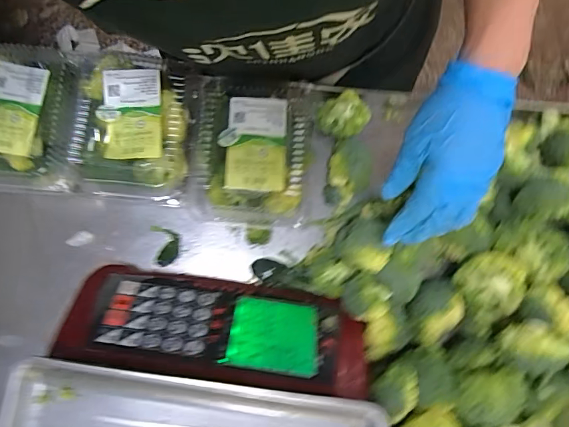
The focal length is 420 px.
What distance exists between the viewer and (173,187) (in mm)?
474

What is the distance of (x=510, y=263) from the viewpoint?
0.472 meters

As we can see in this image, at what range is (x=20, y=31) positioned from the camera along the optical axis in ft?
4.866

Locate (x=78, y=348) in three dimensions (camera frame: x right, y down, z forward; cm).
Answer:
(-20.3, 13.3, 40.5)

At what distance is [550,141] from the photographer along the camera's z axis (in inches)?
21.22

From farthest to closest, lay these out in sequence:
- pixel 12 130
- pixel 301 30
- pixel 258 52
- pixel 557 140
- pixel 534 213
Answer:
pixel 557 140
pixel 534 213
pixel 12 130
pixel 258 52
pixel 301 30

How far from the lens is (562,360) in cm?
42.5

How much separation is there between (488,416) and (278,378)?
0.208 meters

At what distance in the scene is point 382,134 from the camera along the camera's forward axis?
0.556 meters

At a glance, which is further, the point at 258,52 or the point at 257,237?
the point at 257,237

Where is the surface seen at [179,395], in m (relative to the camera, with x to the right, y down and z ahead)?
(-0.099, 0.170, 0.391)

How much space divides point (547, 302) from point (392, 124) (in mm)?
268

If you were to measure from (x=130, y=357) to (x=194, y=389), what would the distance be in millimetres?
71

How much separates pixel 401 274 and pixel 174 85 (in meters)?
0.333

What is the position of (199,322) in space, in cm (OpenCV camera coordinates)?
(-9.1, 11.5, 44.4)

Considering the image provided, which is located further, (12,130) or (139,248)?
(139,248)

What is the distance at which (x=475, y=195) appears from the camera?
13.70 inches

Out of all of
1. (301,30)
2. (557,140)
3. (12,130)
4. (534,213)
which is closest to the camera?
(301,30)

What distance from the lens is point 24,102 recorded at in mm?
442

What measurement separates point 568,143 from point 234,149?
397mm

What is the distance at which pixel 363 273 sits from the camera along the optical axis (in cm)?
47.3

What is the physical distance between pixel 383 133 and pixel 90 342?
425 mm

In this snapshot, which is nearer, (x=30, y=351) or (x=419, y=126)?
(x=419, y=126)
